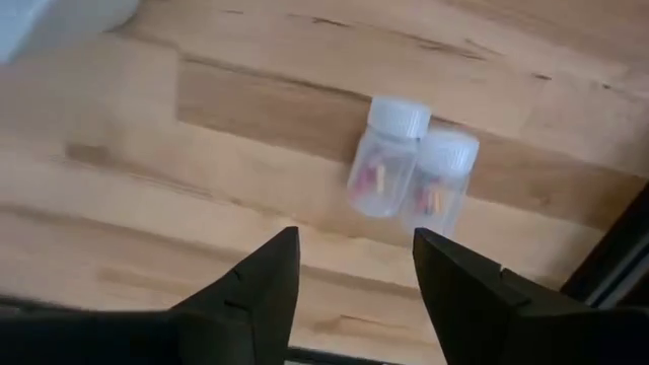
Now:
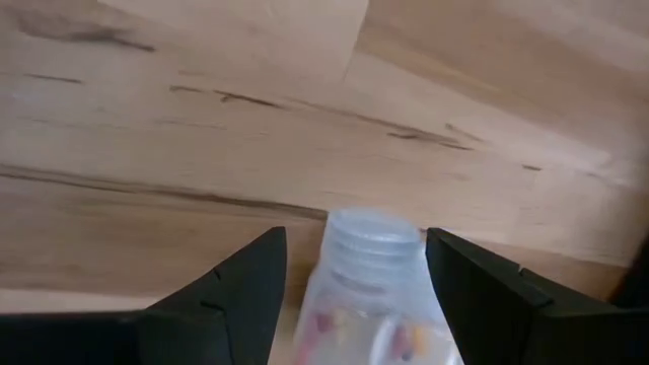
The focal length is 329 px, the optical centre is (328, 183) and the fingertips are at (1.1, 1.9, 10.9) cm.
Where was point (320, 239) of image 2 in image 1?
[368, 116]
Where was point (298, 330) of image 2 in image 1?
[351, 177]
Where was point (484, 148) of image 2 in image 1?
[497, 59]
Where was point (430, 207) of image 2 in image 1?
[449, 101]
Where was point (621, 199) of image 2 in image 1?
[644, 113]
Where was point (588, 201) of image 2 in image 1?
[605, 112]
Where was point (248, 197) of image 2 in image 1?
[324, 84]
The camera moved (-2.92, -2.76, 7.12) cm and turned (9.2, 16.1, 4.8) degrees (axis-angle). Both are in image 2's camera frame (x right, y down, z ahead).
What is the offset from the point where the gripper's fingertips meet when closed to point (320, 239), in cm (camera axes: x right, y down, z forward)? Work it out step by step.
In image 1: (368, 116)
Lens distortion: small
With the camera's turn undone = (368, 116) rotated by (-9.2, -16.1, -4.8) degrees = (271, 171)
Parallax in y = 171 - 239 = -68 px
Pixels from centre = 171 - 183 = -12 px
Depth = (focal length * move down - pixels from centre * move ahead) / parallax = (329 * (-2.76) - (-12) * 7.12) / (-68) = (-908.04 - (-85.44)) / (-68) = -822.6 / (-68) = 12.1 cm
Right of the camera = (x - centre x) * depth / focal length = (320 - 328) * 12.1 / 329 = -0.3 cm
Down from the camera = (y - centre y) * depth / focal length = (239 - 183) * 12.1 / 329 = 2.1 cm
From the fingertips = (right, down, depth) - fingertips = (-0.3, 2.1, 12.1) - (1.1, 1.9, 10.9) = (-1.4, 0.2, 1.2) cm
Is that point where the fingertips would close? maybe
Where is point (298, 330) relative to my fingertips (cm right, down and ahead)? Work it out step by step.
In image 1: (351, 177)
Lens distortion: small
With the camera's turn undone = (351, 177) rotated by (-9.2, -16.1, -4.8) degrees = (259, 233)
Parallax in y = 233 - 330 = -97 px
Pixels from centre = 233 - 183 = 50 px
Depth = (focal length * move down - pixels from centre * move ahead) / parallax = (329 * (-2.76) - 50 * 7.12) / (-97) = (-908.04 - 356) / (-97) = -1264.04 / (-97) = 13.0 cm
Right of the camera = (x - centre x) * depth / focal length = (298 - 328) * 13.0 / 329 = -1.2 cm
Down from the camera = (y - centre y) * depth / focal length = (330 - 183) * 13.0 / 329 = 5.8 cm
From the fingertips = (right, down, depth) - fingertips = (-1.2, 5.8, 13.0) - (1.1, 1.9, 10.9) = (-2.3, 3.9, 2.1) cm
Is that point where the fingertips would close? no
